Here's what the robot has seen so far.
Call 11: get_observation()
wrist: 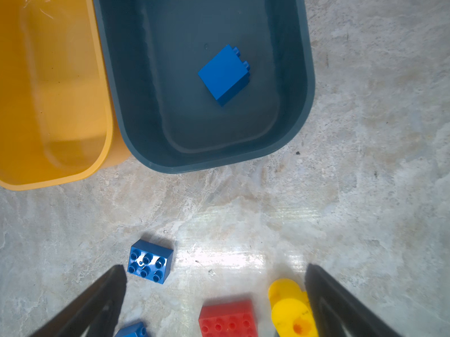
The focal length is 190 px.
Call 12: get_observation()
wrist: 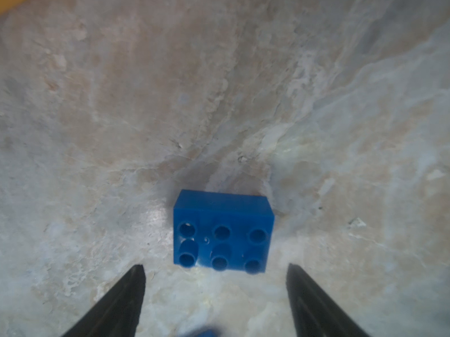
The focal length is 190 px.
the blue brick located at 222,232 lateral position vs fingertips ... 0.4 cm to the right
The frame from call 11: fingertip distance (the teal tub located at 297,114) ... 12.2 cm
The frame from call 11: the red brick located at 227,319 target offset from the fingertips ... 1.5 cm to the right, 15.5 cm down, 5.8 cm forward
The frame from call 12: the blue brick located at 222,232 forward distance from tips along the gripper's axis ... 0.7 cm
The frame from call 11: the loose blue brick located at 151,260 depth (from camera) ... 22.7 cm
